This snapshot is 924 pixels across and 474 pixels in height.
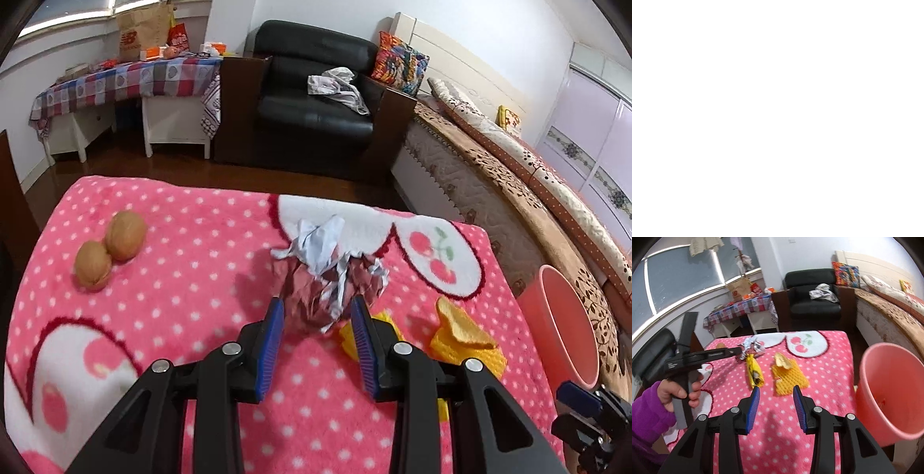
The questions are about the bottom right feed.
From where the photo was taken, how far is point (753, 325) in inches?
58.70

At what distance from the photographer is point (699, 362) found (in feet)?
0.49

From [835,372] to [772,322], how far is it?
127.8cm

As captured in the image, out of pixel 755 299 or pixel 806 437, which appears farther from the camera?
pixel 755 299

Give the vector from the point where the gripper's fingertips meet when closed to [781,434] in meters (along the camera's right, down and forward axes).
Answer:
(0.005, 0.072, 0.011)

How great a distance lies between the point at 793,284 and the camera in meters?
1.32

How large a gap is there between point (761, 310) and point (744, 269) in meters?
0.91

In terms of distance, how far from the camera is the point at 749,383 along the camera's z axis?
0.24 m

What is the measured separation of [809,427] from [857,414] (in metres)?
0.13

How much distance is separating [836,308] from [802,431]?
45.58 inches

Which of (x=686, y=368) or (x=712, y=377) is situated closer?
(x=686, y=368)

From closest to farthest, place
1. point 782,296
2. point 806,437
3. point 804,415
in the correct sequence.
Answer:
point 804,415 < point 806,437 < point 782,296

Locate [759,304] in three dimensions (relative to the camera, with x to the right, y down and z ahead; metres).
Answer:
(-0.216, -0.665, 1.208)

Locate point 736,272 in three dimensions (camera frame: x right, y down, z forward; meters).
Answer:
(-0.804, -1.746, 1.579)

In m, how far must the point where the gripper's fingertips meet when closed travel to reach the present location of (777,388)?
0.07

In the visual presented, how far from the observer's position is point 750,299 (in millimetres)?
1204

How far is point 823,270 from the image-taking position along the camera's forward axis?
108.2cm

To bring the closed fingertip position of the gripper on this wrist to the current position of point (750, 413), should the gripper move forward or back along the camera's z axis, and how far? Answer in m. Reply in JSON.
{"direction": "back", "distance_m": 0.052}

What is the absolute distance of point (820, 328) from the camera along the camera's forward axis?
1.14m

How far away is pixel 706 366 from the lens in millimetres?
339

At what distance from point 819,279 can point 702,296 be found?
1.90 m

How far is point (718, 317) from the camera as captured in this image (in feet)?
4.81

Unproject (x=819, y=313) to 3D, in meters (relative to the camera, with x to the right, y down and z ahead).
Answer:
(0.429, -0.484, 1.024)

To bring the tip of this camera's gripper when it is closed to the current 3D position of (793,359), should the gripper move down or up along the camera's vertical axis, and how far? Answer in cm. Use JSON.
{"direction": "up", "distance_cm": 3.9}

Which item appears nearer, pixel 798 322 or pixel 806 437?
pixel 806 437

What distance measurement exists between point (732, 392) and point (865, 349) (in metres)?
1.15

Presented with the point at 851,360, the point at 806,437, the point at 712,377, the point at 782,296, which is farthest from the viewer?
the point at 782,296
